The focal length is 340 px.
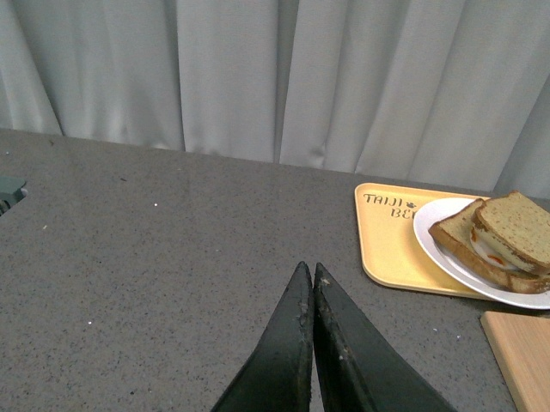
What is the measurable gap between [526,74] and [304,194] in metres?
0.372

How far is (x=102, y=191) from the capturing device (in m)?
0.547

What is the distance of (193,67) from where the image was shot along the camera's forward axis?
0.567 m

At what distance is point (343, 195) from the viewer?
585mm

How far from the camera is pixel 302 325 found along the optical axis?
0.234 ft

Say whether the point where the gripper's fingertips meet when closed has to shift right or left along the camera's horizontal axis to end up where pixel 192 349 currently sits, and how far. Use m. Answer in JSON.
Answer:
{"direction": "left", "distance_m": 0.091}

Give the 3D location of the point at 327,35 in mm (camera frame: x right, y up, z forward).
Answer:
(79, 259, 503)

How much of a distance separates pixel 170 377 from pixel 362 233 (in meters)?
0.315

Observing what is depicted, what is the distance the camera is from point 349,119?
1.906 feet

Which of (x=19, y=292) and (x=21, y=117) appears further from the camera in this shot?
(x=21, y=117)

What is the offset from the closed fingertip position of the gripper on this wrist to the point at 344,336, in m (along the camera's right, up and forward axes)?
(0.004, -0.007, -0.033)

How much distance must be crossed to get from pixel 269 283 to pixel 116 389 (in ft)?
0.619

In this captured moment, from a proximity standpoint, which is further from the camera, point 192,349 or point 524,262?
point 524,262

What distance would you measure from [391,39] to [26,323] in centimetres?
58.3

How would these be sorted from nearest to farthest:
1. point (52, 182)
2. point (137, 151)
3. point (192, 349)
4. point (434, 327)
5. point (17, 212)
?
point (192, 349), point (434, 327), point (17, 212), point (52, 182), point (137, 151)

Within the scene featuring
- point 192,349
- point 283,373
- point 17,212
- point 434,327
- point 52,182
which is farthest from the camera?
point 52,182

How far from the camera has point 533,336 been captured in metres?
0.367

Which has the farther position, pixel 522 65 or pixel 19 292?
pixel 522 65

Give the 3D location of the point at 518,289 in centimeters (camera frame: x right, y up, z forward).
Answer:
(28.6, -9.2, 39.9)

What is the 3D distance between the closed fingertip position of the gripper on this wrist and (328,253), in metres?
0.372

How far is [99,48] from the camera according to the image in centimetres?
58.1

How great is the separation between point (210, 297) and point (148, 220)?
0.573 ft

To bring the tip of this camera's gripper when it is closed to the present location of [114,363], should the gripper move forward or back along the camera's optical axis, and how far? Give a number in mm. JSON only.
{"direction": "forward", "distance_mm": 220}

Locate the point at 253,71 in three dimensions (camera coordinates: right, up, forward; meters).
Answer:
(-0.035, 0.227, 0.556)

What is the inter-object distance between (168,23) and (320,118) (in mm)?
290

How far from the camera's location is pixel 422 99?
534 millimetres

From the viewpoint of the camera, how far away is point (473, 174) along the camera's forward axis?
2.010 ft
